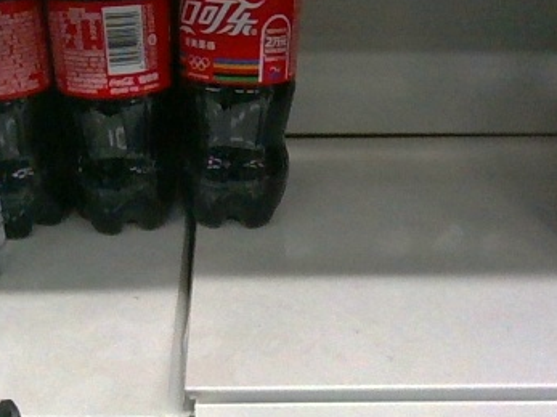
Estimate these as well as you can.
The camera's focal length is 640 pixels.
Depth reading at point column 15, row 153? [millimetres]
=> 414
Depth reading at point column 246, row 72? [millimetres]
=> 403
Depth reading at point column 195, row 34? [millimetres]
=> 400
Depth reading at point column 113, row 143? [millimetres]
=> 421
Depth reading at point column 373, row 233? [millimetres]
=> 456
Depth reading at point column 501, row 327? [millimetres]
=> 356
Now find how far point column 82, row 178 is from point column 246, row 72. [millimetres]
=> 135
Roughly how far is point column 501, row 327 from point column 195, row 34 in the actual scene? [millimetres]
=> 248
